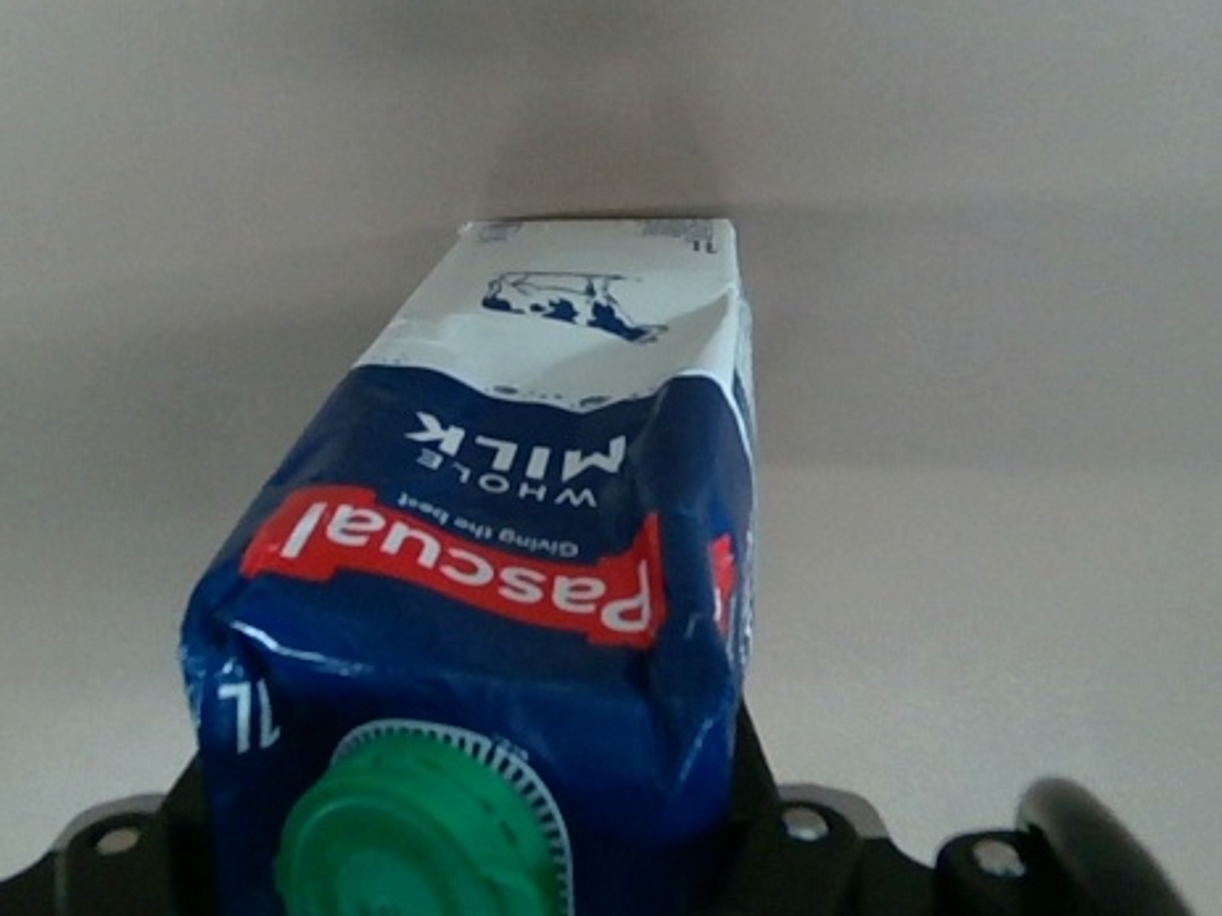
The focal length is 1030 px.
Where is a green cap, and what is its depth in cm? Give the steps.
Location: (418, 861)
Edges: (278, 855), (552, 855)
Apparent size = 552 − 278 = 274 px
Actual size ≈ 3.3 cm
Depth = focal length × actual size / apparent size = 1030 × 3.3 / 274 = 12.4 cm
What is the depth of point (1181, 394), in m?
0.262
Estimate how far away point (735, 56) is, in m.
0.241
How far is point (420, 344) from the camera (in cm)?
20.8
